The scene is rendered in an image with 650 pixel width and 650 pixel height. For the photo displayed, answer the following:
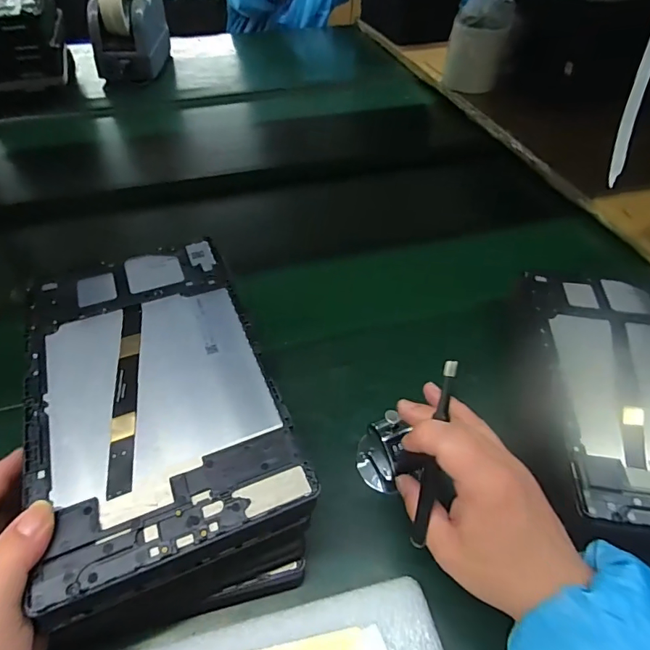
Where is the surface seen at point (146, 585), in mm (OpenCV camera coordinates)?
(-96, 139, 240)

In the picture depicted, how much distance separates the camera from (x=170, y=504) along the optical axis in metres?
0.239

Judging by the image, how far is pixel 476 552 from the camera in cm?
27.1

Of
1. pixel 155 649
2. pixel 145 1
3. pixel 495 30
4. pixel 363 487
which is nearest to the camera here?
pixel 155 649

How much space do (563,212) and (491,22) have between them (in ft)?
1.240

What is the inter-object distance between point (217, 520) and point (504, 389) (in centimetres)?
29.0

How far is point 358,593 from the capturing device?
304mm

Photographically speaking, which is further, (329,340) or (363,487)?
(329,340)

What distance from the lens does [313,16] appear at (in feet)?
3.957

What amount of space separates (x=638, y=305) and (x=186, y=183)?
0.737m

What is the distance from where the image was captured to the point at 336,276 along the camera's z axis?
0.557m

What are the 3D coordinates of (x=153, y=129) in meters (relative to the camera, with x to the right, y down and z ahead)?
(-0.365, -0.415, 0.923)

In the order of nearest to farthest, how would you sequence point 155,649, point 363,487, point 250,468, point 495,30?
point 250,468 < point 155,649 < point 363,487 < point 495,30

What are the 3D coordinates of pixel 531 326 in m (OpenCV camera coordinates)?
(0.187, 0.001, 0.413)

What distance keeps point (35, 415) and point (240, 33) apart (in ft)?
4.147

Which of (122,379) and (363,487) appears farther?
(363,487)

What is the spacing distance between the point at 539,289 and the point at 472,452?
0.763ft

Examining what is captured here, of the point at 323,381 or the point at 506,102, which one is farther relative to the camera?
the point at 506,102

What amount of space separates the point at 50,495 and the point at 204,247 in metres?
0.215

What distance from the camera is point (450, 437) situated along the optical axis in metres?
0.272

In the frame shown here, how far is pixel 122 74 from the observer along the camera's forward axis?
84.0 cm

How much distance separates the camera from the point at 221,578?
0.296m

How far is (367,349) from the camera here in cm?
44.9
